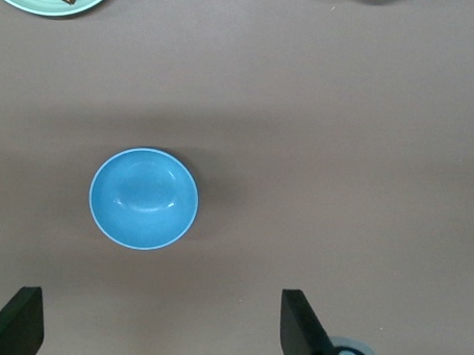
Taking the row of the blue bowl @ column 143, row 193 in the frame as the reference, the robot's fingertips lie below it.
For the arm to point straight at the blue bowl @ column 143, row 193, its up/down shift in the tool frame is 3.4 cm down.
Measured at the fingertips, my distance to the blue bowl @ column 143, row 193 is 37.6 cm.
